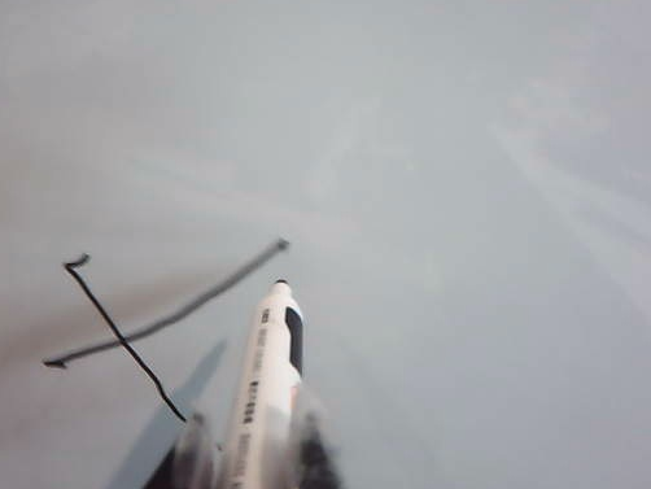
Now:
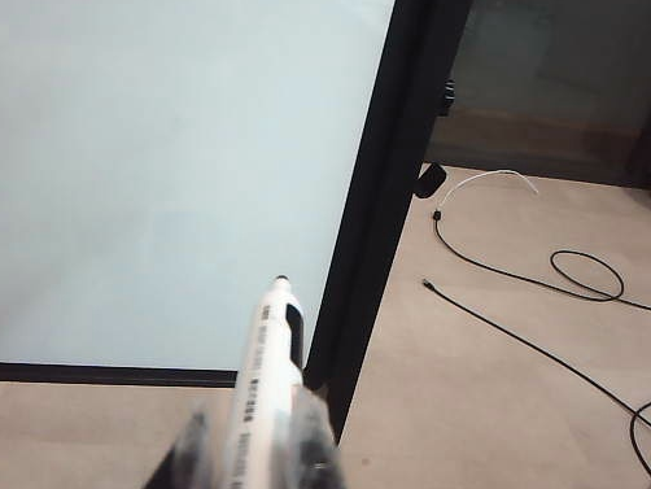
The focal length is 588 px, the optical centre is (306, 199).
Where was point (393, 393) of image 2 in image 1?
out of view
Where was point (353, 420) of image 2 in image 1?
out of view
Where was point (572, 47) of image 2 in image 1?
out of view
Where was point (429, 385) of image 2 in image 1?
out of view
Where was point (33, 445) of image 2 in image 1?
out of view
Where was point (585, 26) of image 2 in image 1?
out of view
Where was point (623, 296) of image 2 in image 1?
out of view
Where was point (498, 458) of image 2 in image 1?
out of view
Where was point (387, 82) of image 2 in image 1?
out of view
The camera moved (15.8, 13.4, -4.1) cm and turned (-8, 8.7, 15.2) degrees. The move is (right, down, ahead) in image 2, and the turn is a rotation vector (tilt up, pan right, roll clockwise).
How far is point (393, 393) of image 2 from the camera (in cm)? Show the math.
Match in image 1: out of view, so can't triangulate
Depth ~ 131.6 cm
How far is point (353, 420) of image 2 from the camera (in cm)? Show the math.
Match in image 1: out of view, so can't triangulate
Depth ~ 122.8 cm
